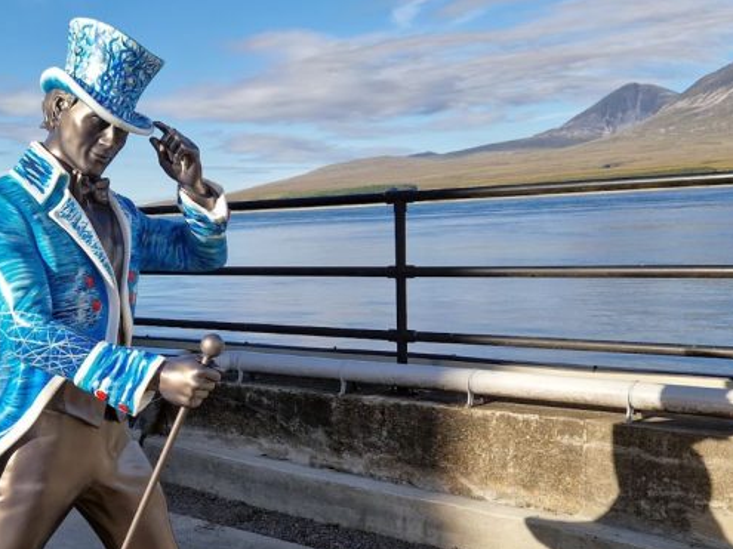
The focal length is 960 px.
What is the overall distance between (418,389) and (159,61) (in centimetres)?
258

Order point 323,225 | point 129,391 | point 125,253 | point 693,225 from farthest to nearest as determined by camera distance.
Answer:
point 323,225 → point 693,225 → point 125,253 → point 129,391

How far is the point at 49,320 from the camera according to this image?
2042 mm

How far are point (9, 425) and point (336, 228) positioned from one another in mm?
39763

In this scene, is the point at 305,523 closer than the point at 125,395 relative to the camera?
No

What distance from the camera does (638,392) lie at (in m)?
3.87

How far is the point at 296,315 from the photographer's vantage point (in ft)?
39.4

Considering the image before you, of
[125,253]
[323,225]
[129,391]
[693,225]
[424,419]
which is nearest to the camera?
[129,391]

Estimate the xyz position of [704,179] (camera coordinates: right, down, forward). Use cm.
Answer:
(124, -34, 387)

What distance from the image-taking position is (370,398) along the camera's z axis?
4429 mm

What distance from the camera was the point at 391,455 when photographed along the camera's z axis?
438 centimetres

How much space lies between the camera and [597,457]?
151 inches

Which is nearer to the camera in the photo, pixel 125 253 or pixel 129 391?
pixel 129 391

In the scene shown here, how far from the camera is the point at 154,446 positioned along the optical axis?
200 inches

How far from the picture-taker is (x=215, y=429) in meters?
5.01

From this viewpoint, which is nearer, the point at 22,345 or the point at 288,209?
the point at 22,345

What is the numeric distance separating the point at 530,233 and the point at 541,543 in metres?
24.0

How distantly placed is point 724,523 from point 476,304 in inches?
410

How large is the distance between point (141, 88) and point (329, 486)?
8.56ft

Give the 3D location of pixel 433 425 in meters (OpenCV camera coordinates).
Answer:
(0.29, 0.66, 4.25)

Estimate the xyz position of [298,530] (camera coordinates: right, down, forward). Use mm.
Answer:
(-305, 1162, 4291)

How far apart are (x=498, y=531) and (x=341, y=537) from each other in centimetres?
70

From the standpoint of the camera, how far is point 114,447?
2233 millimetres
